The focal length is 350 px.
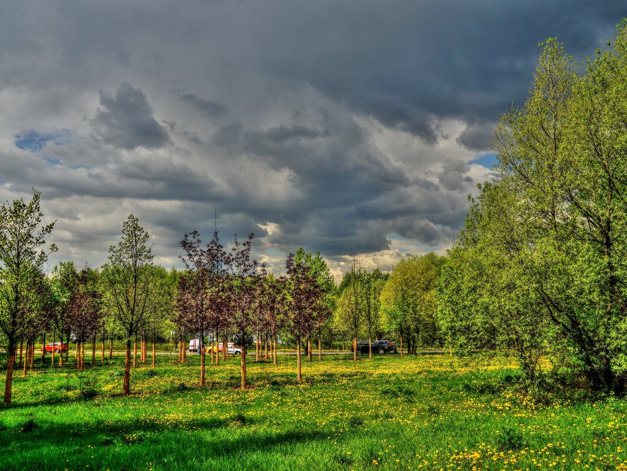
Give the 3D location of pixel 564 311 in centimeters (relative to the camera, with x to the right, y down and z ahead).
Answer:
(1041, 317, 1465)

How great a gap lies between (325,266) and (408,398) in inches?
1176

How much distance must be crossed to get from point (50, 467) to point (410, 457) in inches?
338

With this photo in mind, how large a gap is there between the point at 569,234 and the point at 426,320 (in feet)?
132

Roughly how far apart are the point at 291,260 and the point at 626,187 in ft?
64.5

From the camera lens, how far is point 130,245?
21.7 metres

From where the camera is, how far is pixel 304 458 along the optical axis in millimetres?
8751

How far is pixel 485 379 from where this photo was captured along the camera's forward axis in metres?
24.3

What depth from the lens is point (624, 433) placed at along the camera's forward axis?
9.43 metres

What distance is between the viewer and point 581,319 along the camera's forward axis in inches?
573

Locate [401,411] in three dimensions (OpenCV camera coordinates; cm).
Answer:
(385, 773, 1545)

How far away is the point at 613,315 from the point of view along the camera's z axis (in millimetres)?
13436

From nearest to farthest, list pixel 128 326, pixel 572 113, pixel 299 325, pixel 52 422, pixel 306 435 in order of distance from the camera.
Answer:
pixel 306 435, pixel 52 422, pixel 572 113, pixel 128 326, pixel 299 325

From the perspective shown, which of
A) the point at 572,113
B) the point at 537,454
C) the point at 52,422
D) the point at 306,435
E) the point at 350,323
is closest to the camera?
the point at 537,454

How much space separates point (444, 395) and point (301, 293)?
452 inches

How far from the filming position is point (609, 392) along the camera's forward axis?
14833 mm

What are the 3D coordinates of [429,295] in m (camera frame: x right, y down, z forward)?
(18.52, 9.66, 56.24)

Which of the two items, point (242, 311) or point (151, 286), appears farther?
point (151, 286)

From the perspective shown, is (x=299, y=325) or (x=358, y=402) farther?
(x=299, y=325)

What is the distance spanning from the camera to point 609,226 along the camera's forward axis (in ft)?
47.9

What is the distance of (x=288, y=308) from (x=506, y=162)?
17.6 metres

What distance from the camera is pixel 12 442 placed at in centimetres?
1044

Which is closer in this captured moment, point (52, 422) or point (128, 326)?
point (52, 422)
